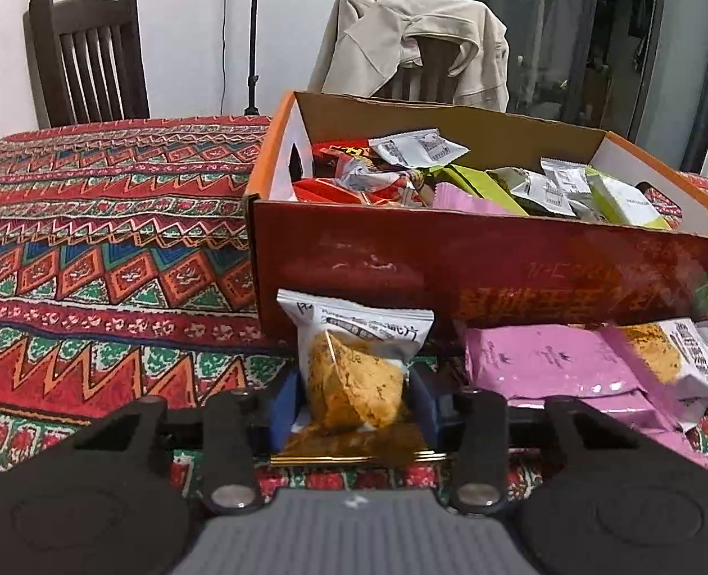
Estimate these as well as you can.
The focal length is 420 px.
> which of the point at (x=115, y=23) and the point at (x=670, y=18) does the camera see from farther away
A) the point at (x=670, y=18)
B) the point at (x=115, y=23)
A
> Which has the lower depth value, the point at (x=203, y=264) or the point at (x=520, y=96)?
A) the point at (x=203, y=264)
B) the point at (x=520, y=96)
A
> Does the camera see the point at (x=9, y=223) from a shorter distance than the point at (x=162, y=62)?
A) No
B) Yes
B
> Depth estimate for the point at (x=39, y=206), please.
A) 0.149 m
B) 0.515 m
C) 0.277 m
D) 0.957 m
C
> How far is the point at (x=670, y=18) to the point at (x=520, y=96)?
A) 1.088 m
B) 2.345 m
A
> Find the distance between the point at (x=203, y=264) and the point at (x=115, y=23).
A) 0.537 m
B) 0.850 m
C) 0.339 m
B
